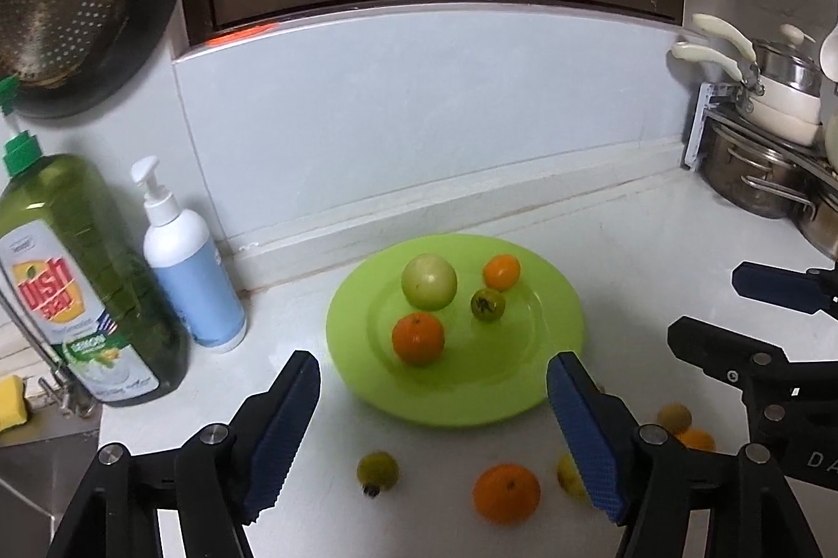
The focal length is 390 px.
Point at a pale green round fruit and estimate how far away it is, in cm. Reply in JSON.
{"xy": [429, 279], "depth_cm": 33.7}
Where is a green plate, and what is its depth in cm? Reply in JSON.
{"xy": [488, 376], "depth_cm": 29.5}
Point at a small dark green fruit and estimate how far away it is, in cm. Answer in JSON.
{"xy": [488, 301], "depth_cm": 32.6}
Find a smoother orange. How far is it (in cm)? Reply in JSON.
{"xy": [506, 493], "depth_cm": 19.4}
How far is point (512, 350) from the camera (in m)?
0.315
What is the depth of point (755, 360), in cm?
9.6
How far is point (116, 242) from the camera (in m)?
0.227
